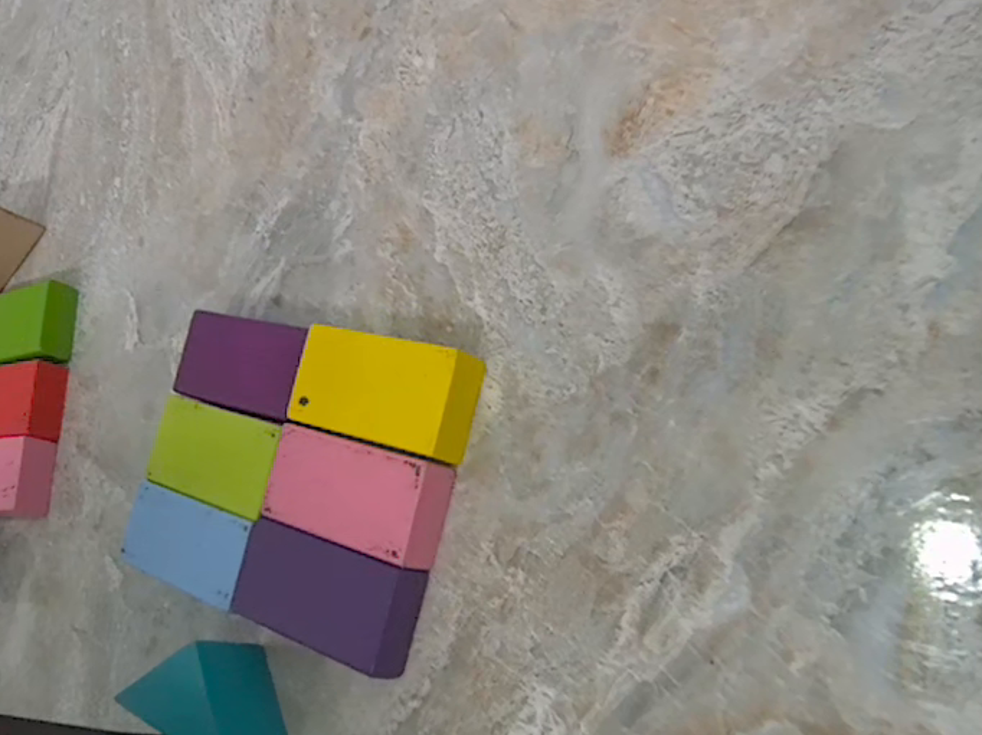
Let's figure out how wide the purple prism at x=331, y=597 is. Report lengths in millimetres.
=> 29 mm
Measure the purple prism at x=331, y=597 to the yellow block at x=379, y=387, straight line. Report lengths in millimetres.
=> 60 mm
